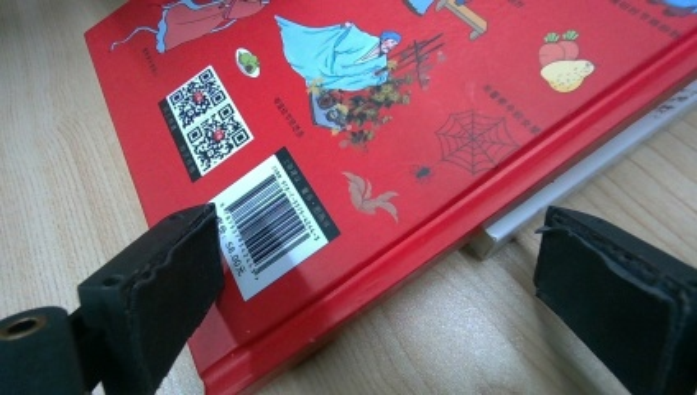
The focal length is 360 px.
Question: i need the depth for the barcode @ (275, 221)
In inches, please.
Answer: 3.5 inches

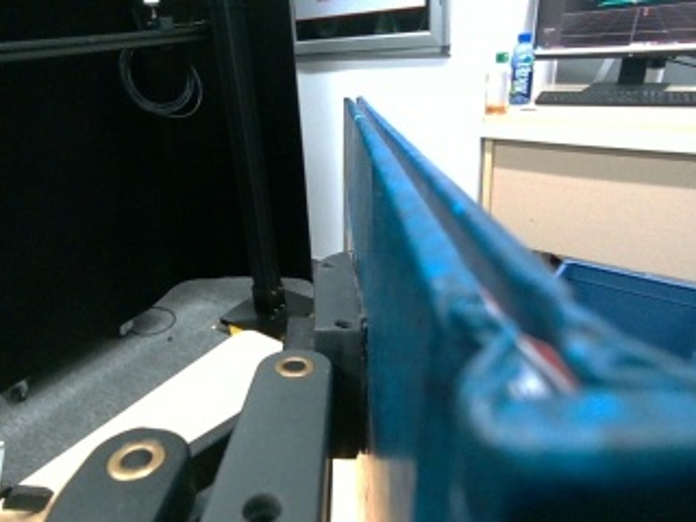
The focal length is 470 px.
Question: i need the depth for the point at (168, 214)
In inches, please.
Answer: 66.3 inches

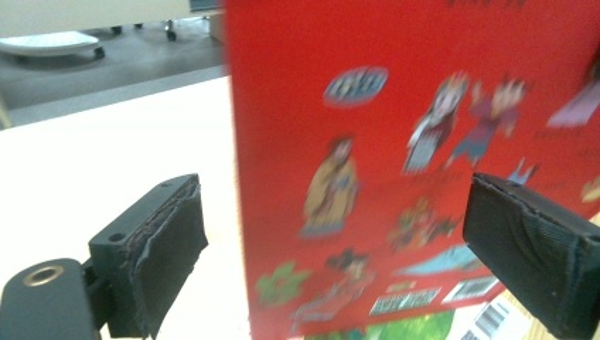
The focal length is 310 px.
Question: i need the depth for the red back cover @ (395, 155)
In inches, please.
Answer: 4.2 inches

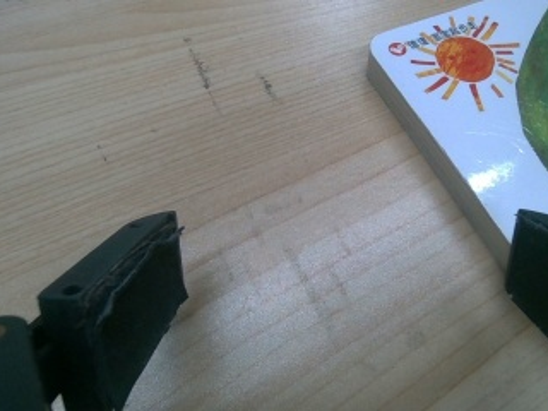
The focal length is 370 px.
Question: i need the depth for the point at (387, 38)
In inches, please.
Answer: 5.4 inches

